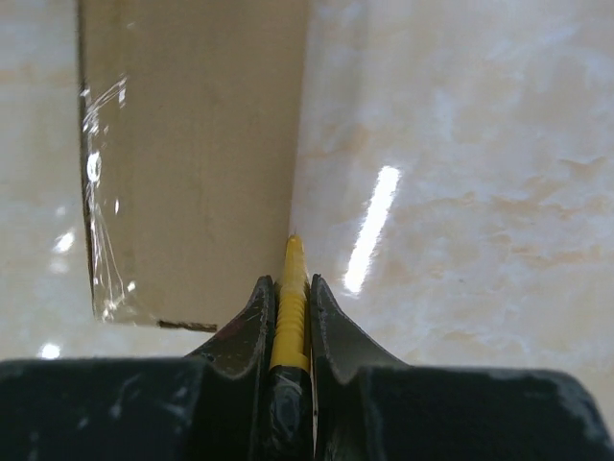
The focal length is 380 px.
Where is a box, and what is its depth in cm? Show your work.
Pixel: (190, 95)
Edge pixels: (82, 165), (294, 165)
Apparent size = 294 - 82 = 212 px
True size ≈ 12.1 cm
Distance from the camera = focal length * true size / apparent size = 380 * 12.1 / 212 = 21.7 cm
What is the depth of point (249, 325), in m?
0.096
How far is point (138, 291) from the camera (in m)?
0.234
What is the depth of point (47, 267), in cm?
22.8
